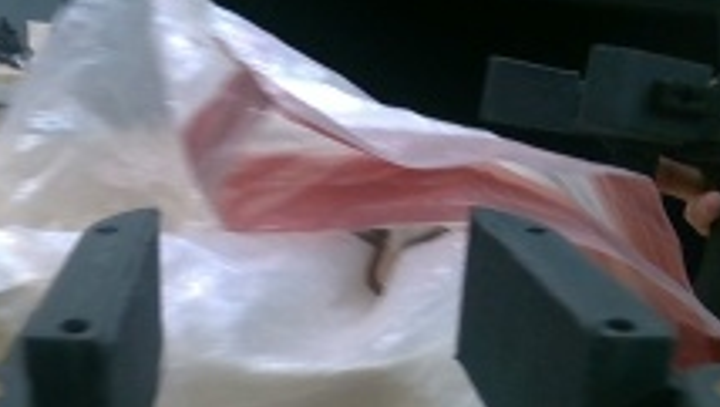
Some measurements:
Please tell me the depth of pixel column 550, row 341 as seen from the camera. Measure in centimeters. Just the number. 8.5
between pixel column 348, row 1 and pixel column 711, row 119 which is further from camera pixel column 348, row 1
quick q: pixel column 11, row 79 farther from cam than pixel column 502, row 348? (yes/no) Yes
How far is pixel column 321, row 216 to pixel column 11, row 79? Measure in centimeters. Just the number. 164.8
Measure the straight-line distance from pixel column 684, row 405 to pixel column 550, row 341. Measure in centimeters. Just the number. 1.5
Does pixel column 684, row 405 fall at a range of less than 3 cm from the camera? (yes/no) No
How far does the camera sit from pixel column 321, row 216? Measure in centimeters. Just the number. 17.7
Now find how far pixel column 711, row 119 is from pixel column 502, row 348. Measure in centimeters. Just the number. 19.0
